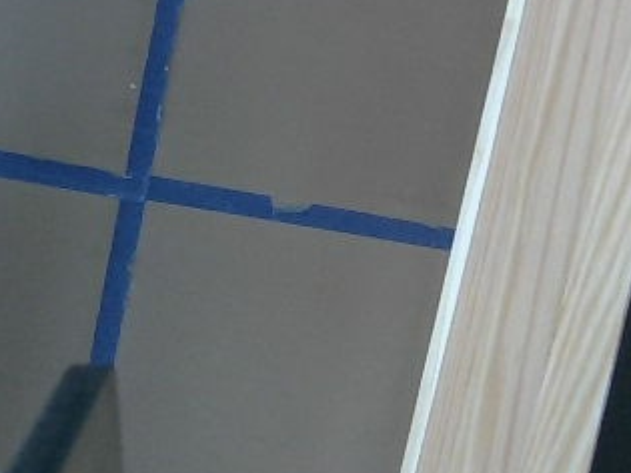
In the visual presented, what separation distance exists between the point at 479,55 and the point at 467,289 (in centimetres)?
9.3

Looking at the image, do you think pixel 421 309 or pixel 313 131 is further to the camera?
pixel 421 309

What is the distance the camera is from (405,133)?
368 millimetres

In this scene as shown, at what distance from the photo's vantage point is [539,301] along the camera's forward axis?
30.6 centimetres

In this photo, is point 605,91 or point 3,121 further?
point 3,121

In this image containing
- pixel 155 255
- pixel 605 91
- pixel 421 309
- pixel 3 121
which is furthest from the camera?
pixel 421 309

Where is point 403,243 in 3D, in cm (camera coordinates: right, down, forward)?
(3.6, 0.3, 37.9)

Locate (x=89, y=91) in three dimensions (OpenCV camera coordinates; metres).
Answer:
(-0.082, -0.053, 0.340)

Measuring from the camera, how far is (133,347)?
1.198 ft

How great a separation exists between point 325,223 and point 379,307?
43 mm

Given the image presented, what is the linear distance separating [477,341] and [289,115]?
110 mm

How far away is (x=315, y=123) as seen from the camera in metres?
0.359

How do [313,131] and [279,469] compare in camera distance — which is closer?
[313,131]

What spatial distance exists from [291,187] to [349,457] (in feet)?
0.382

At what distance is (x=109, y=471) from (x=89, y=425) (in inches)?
0.59

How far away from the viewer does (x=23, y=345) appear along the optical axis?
35.7 centimetres

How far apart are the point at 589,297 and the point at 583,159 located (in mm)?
48

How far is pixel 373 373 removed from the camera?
388 millimetres

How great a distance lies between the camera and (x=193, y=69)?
34.5cm

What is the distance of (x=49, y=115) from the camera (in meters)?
0.339

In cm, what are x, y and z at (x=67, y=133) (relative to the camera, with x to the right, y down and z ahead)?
(-9.1, -3.8, 34.2)

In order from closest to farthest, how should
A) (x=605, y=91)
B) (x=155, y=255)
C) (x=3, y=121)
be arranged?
1. (x=605, y=91)
2. (x=3, y=121)
3. (x=155, y=255)

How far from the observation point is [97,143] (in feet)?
1.131
